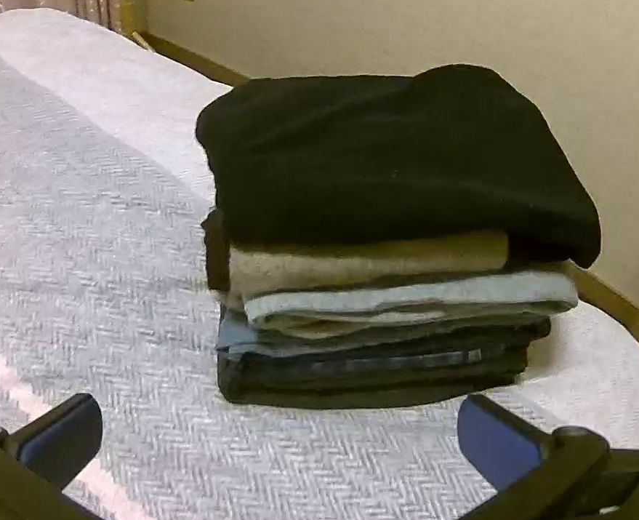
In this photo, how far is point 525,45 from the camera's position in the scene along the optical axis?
4.428 feet

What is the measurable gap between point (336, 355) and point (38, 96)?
66.9 centimetres

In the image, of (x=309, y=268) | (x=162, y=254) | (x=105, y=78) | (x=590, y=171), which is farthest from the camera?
(x=590, y=171)

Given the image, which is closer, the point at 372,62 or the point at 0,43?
the point at 0,43

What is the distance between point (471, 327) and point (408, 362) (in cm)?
6.8

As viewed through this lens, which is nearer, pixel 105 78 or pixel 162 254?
pixel 162 254

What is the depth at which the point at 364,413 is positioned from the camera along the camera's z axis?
49.4cm

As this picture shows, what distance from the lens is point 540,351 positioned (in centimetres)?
55.7

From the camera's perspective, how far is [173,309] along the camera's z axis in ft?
1.800

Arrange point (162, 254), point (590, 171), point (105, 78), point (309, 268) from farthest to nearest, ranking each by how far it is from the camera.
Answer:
point (590, 171), point (105, 78), point (162, 254), point (309, 268)

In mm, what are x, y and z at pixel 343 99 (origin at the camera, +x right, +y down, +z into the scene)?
(22, -143, 475)

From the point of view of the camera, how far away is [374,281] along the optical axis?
1.433 ft

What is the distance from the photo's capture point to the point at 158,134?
73.1 cm

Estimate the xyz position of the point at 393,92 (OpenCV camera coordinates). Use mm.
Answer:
(70, -157, 494)

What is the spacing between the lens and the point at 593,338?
0.578 m

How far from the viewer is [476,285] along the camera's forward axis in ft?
1.453

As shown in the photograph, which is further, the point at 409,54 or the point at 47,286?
the point at 409,54

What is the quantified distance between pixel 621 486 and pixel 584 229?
15.36 inches

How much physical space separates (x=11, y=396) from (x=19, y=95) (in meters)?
0.564

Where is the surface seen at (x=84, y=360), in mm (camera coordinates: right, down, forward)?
(-228, 96, 494)

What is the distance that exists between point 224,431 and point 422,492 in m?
0.184

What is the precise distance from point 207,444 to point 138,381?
0.092 m

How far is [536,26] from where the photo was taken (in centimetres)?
129.9
